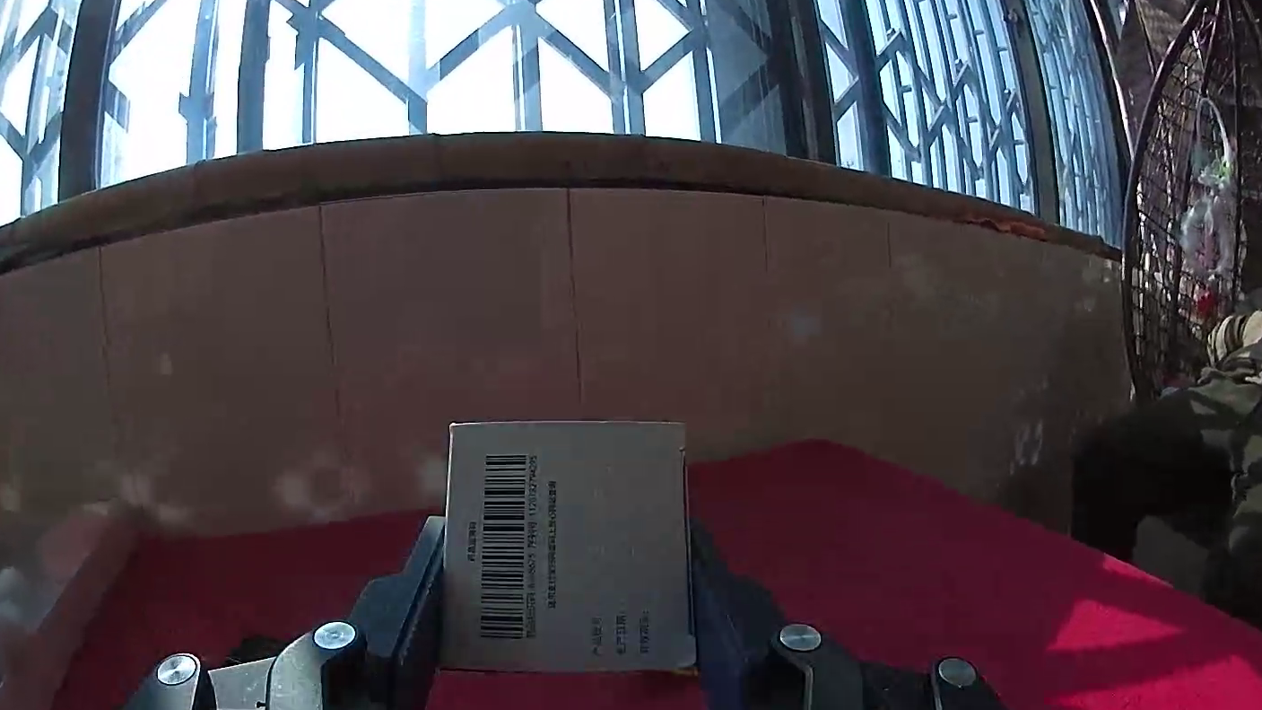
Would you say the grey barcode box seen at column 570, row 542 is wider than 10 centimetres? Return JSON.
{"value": false}
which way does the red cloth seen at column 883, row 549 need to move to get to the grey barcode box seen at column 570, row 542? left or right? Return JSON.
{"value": "left"}
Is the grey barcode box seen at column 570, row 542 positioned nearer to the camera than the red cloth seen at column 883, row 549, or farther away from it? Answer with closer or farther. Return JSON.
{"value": "closer"}
